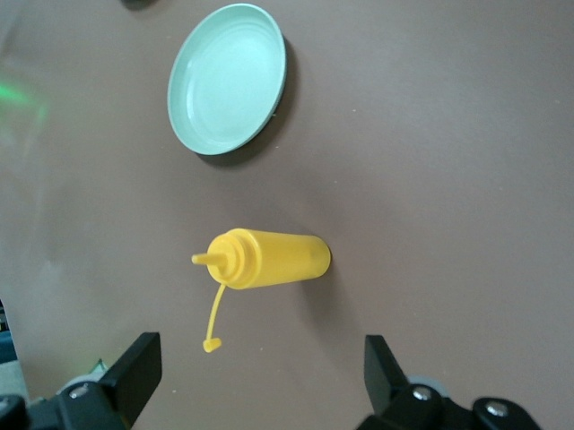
So is the yellow bottle at 244,259 left of the fingers, or right of them?
Answer:
left
Should the jaws be shifted right to match up with the mint-green plate at 230,66? (yes/no)
Answer:
No
What's the image-vertical offset of the yellow bottle at 244,259 from the gripper's line in the wrist camera? (in inches) Leave out the unit. Count up as positive.
Answer:
+0.7
What forward advance puts the fingertips level with the yellow bottle at 244,259? (in inches) Leave out the unit.
Answer:
3.7
Quick check: fingertips to the mint-green plate at 230,66, along the approach axis, how far? (in inches) Leave out the unit.
Answer:
13.2
